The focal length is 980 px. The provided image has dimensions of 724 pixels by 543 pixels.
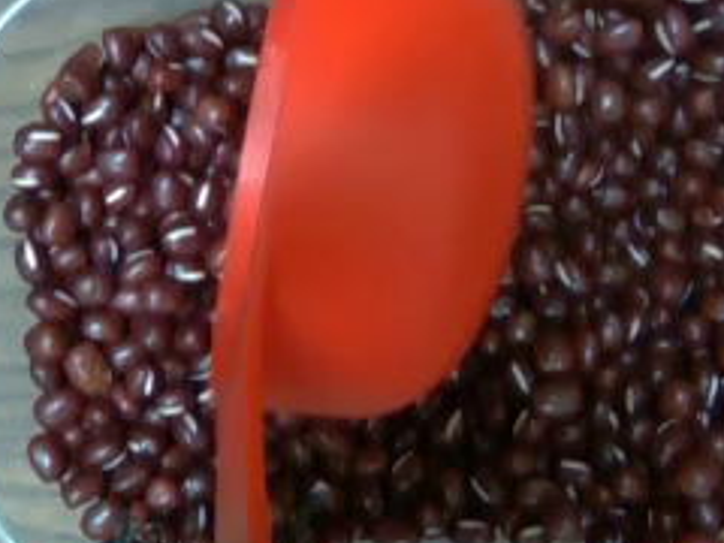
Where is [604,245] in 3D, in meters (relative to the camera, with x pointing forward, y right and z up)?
(0.165, 0.039, 0.004)

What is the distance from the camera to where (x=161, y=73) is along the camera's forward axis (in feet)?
0.498

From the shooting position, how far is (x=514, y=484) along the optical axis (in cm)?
16.3

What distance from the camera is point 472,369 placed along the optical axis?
0.166 m

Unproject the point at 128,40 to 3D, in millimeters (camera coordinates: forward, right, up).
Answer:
(150, -37, 36)

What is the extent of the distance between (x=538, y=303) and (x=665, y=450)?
0.029 m

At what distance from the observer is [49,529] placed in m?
0.200

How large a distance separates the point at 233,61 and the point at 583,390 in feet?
0.252

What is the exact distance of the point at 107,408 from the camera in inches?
6.15

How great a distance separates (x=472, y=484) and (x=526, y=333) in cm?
2.6

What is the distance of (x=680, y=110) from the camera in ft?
0.526

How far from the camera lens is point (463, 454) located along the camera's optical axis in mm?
164

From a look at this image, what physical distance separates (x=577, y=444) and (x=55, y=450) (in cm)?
8.3

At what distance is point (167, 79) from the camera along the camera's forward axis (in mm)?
152

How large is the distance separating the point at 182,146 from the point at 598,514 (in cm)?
8.7

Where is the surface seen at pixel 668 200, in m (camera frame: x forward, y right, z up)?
(0.164, 0.048, 0.012)

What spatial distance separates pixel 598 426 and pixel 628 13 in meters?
0.065

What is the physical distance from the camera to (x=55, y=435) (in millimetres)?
154
